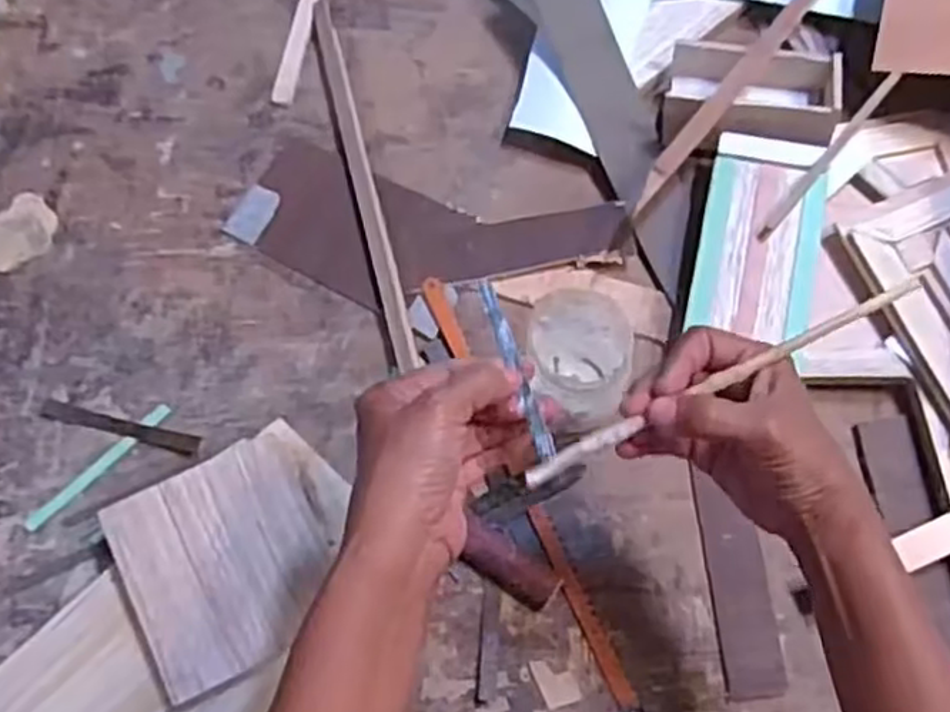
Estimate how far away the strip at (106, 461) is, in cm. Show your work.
Endpoints: (24, 530), (169, 408)
Real size ≈ 11.8 cm
Size in pixels = sqrt((169 - 24)^2 + (530 - 408)^2) = 189 px
Focal length ≈ 900 px
Distance from the camera = focal length * real size / size in pixels = 900 * 11.8 / 189 = 56.2 cm
